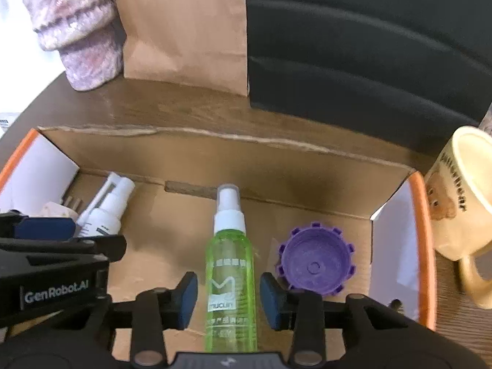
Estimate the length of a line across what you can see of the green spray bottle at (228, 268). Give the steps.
Physical span: about 2.5 cm
Opposite edges: (206, 268), (253, 268)
Span in pixels = 253 - 206 = 47 px
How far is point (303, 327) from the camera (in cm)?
7.1
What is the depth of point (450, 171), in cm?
14.8
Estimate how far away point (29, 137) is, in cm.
20.1
